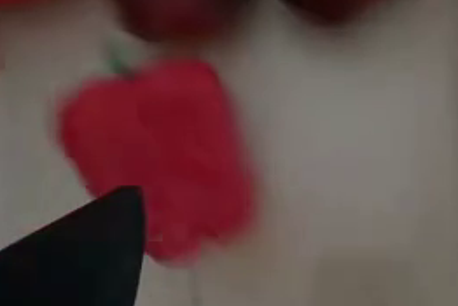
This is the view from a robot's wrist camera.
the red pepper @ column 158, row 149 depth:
7.4 inches
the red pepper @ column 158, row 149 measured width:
2.2 inches
